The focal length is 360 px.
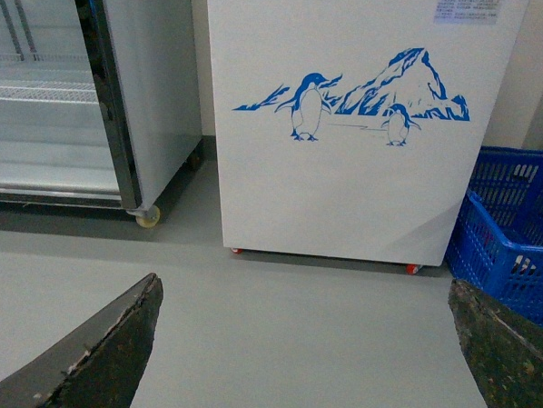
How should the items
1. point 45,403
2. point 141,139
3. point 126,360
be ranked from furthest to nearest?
point 141,139 → point 126,360 → point 45,403

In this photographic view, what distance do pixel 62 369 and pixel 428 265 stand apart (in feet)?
3.008

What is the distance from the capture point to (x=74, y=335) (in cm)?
7.2

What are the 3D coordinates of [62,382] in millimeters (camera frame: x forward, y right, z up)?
(61, -36, -31)

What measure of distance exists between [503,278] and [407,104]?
0.368m

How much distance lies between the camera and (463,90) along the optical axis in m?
0.609

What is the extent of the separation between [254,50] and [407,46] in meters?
0.249

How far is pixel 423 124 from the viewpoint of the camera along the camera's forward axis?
646 mm

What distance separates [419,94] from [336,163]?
185 mm

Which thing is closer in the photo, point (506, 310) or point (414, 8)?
point (506, 310)

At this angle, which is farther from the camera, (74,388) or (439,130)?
(439,130)

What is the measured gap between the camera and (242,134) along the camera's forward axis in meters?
0.697

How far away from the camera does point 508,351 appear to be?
0.077 metres

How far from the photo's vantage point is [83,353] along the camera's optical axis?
2.66 inches

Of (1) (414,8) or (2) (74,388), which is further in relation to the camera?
(1) (414,8)

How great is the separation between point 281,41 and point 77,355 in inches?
24.50

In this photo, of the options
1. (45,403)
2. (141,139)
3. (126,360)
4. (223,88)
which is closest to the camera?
(45,403)

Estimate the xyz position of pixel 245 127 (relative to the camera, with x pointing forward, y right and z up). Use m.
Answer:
(0.689, -0.049, 0.144)

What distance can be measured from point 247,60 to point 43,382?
62.9cm

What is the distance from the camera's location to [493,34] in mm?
567

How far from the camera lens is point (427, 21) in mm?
563

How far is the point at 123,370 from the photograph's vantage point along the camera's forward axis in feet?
0.260

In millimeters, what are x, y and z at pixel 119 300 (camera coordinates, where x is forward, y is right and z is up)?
(83, -35, -22)
